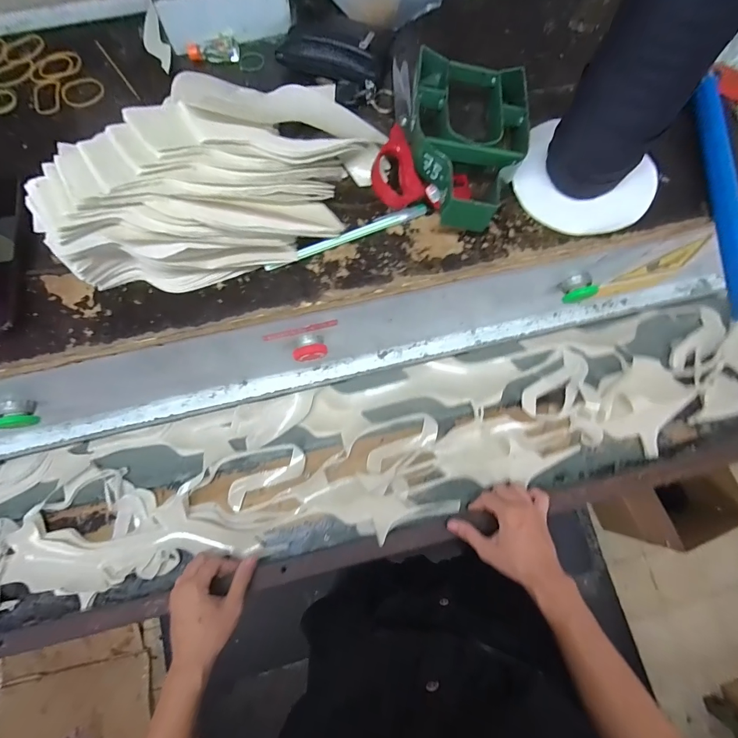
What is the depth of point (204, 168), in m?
0.254
